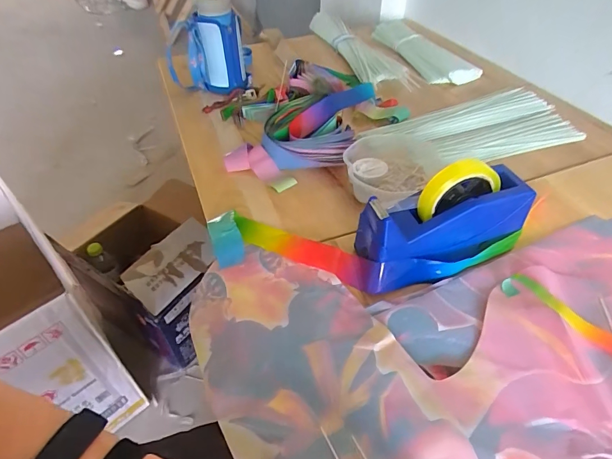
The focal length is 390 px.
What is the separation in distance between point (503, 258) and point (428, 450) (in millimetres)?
267

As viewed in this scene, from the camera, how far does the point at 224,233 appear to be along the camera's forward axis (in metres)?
0.521

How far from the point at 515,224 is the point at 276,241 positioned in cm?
30.5

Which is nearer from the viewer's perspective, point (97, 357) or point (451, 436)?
point (451, 436)

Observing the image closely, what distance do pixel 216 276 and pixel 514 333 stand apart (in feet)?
1.160

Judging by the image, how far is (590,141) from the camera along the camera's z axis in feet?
2.297

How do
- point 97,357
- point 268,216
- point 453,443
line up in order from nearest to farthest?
point 453,443
point 268,216
point 97,357

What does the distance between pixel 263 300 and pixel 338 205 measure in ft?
0.703

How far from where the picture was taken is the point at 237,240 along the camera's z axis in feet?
1.716

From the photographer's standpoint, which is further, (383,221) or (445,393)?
(383,221)

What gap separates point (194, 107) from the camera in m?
0.816

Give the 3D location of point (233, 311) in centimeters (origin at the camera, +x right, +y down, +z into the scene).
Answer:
(-8.4, 9.6, 45.3)

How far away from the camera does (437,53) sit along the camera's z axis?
95.9 cm

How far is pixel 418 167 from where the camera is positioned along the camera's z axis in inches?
25.81

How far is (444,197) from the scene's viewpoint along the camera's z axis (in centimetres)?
45.3

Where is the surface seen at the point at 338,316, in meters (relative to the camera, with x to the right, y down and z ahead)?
(0.037, 0.099, 0.440)

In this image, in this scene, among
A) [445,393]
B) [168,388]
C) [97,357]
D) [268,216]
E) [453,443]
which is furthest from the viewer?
[168,388]

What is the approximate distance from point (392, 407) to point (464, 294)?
16.7 cm

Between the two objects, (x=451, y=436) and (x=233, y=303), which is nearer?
(x=451, y=436)

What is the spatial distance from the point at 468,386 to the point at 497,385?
2.8cm

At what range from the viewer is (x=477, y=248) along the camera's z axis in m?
0.484

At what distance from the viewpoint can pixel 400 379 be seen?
1.235 feet

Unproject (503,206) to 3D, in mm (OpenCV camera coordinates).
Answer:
(231, -27, 456)
